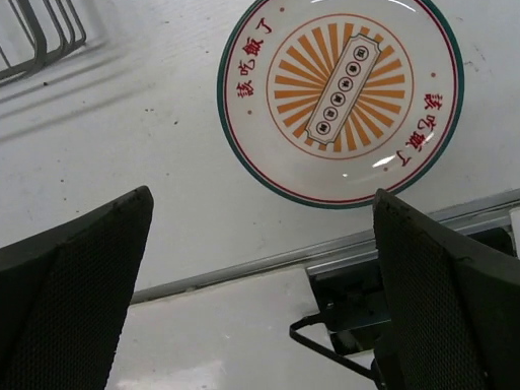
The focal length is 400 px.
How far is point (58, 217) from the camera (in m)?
0.414
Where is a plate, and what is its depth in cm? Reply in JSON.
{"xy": [342, 81], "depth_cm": 34.0}
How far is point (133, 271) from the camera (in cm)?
13.1
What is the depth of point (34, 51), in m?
0.358
